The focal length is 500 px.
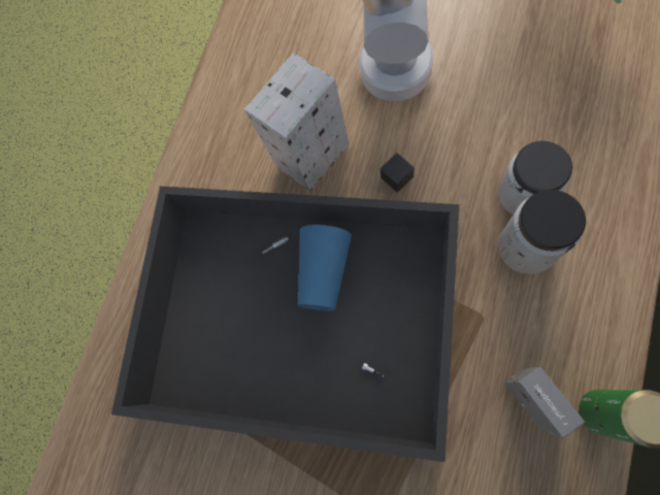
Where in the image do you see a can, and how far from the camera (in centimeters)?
(623, 415), 49.1 centimeters

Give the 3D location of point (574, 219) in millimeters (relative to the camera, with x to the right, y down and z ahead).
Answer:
(268, -31, 553)

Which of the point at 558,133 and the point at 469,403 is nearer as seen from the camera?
the point at 469,403

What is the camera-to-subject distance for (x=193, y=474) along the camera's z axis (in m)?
0.66

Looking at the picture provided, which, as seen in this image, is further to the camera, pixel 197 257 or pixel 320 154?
pixel 197 257

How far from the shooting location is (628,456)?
0.60 meters

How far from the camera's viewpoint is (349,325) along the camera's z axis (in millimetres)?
678

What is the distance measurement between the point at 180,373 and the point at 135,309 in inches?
4.42

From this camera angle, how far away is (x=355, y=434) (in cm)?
61.7

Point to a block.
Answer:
[397, 172]

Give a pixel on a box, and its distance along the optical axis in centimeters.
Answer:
[300, 121], 58.4 centimeters

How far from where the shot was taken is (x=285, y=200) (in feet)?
2.16

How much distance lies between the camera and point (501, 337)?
25.59 inches

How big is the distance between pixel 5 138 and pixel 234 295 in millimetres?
1575

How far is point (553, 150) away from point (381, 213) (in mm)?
221

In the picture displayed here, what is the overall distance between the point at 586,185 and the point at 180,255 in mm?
577

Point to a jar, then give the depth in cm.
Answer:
[534, 173], 60.1 cm

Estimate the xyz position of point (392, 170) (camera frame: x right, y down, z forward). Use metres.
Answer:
(0.086, -0.106, 0.695)

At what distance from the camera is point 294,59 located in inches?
23.78

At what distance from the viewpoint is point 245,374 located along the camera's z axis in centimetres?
67.9

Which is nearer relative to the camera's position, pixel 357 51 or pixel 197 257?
pixel 197 257
